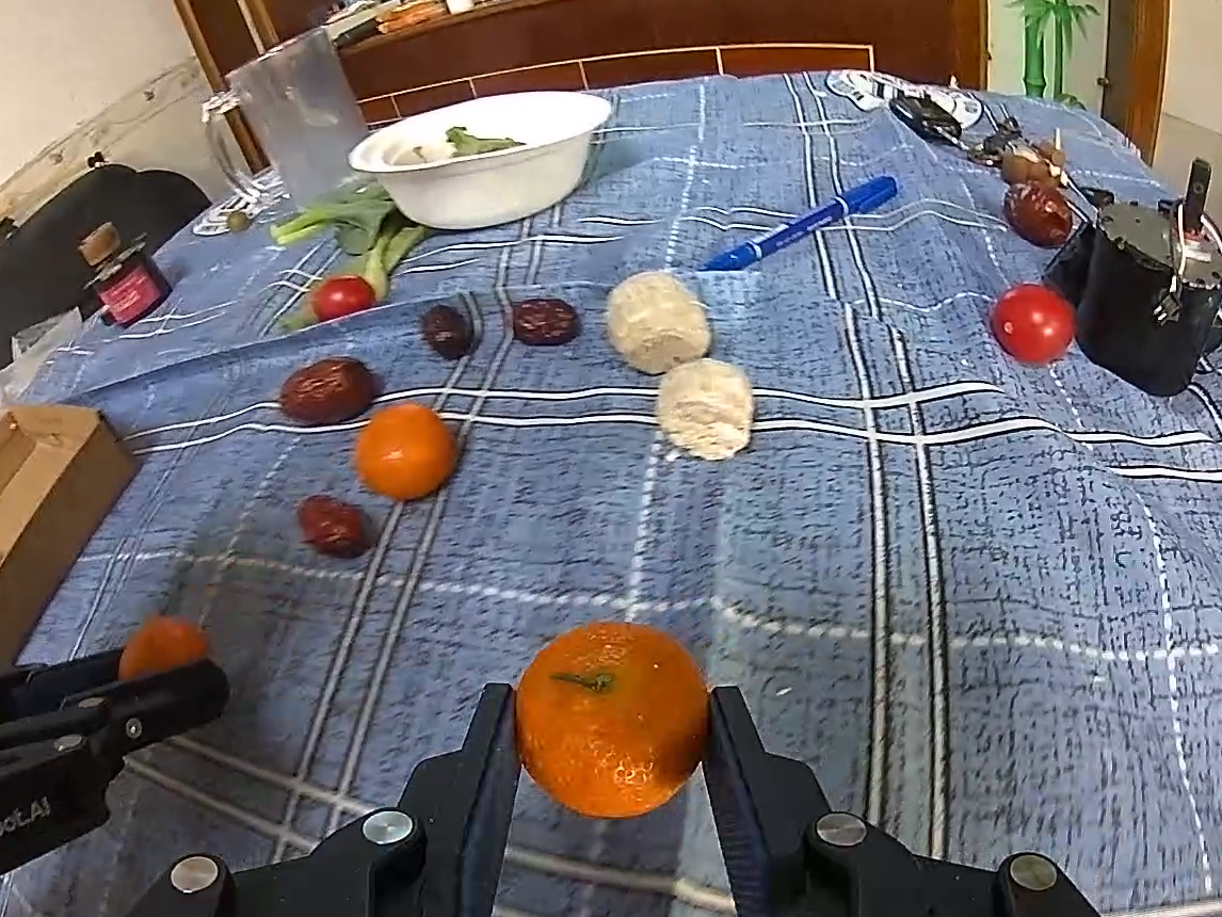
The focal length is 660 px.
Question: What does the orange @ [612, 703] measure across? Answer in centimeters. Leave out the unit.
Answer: 3.2

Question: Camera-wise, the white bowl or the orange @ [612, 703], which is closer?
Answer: orange

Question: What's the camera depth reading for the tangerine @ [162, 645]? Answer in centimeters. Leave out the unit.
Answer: 15.9

